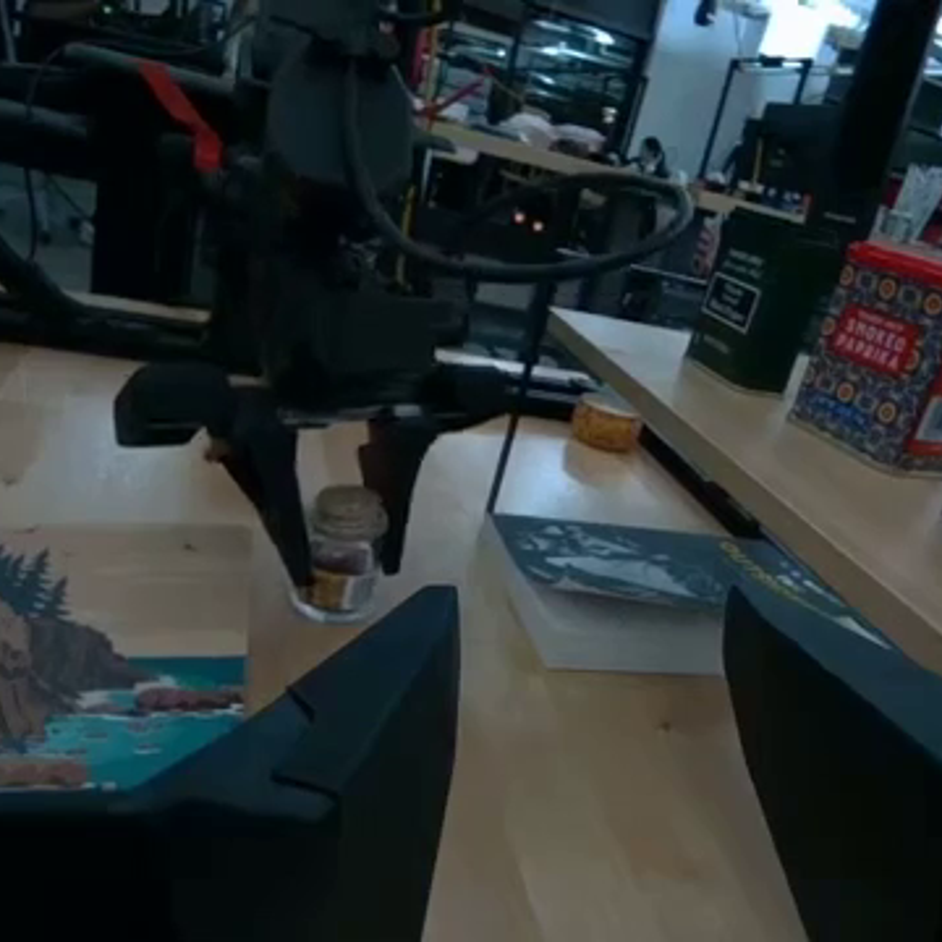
The lateral shift required before the jaws line up with the jar at <344, 519> is 9 cm left.
The forward distance from the fingertips along the approach axis to the jar at <344, 519> is 28 cm.
The book at <618, 590> lies ahead of the gripper tips, along the gripper axis, by 32 cm.
The left-right offset of the book at <618, 590> with respect to the end effector is 5 cm right.
